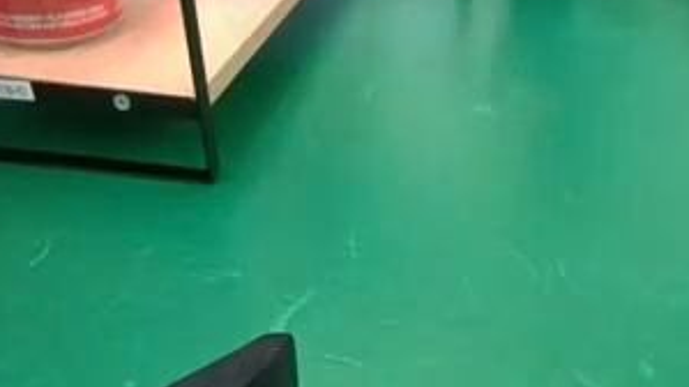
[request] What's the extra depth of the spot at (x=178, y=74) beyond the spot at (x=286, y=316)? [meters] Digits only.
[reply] 0.069
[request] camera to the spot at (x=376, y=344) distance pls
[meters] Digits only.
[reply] 0.286
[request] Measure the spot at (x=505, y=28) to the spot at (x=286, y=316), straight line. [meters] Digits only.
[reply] 0.352
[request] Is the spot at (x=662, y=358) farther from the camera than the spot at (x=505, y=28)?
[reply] no
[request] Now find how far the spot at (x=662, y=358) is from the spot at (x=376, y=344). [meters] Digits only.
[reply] 0.112
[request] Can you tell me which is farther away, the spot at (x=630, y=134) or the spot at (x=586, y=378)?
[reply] spot at (x=630, y=134)
